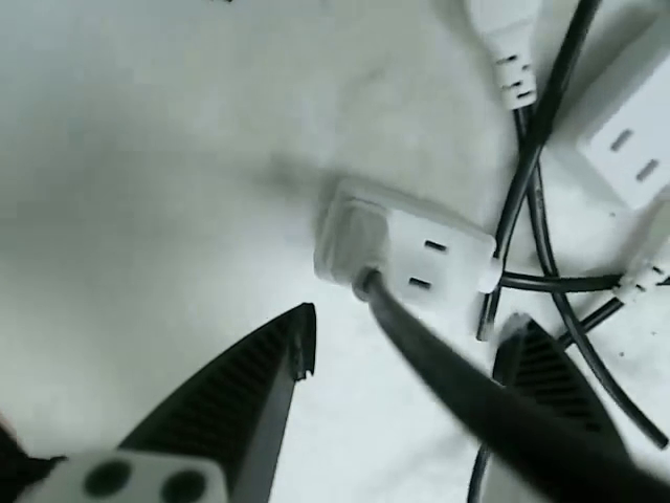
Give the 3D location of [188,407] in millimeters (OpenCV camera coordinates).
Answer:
(-27, 31, 91)

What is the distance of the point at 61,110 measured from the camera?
0.447ft

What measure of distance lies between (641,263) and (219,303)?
143 mm

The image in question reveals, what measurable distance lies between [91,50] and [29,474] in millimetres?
150

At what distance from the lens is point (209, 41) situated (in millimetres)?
133

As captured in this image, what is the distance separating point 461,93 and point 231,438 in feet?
0.371

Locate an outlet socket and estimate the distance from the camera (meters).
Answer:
[419, 257], 0.145 meters

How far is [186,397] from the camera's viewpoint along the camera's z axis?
0.093 metres

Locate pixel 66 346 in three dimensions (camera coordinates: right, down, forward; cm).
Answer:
(-8.8, 3.4, 16.0)

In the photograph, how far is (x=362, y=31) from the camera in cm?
13.5

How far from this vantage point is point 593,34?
0.139m

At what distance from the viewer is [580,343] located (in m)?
0.161

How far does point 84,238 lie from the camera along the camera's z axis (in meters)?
0.149

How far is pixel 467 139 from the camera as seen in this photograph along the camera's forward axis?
0.482ft

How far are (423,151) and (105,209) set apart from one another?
0.100m

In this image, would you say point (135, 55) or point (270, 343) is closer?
point (270, 343)

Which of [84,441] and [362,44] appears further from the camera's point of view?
[84,441]

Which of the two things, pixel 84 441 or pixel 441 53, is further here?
pixel 84 441
